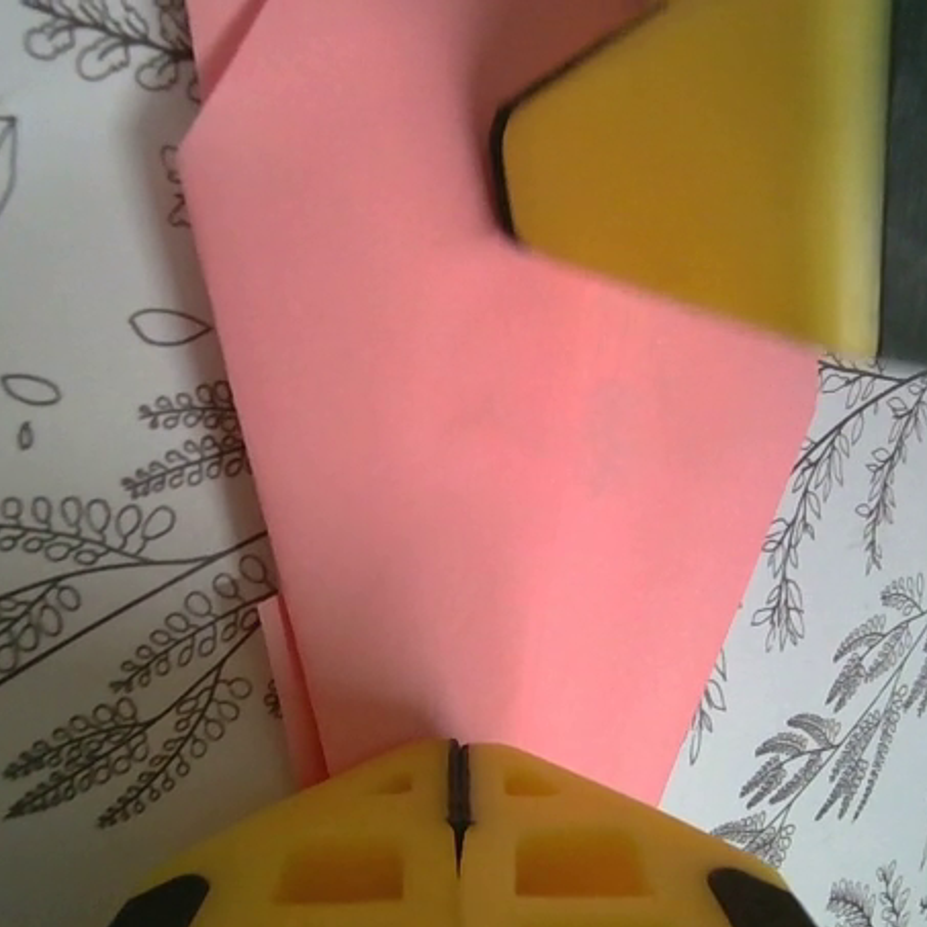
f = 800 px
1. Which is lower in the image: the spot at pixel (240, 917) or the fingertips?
The spot at pixel (240, 917).
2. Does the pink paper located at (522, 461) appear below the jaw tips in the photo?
No.
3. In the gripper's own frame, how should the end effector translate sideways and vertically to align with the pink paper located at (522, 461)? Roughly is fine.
8 mm right, 33 mm up.
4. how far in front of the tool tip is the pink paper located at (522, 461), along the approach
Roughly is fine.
20 mm.
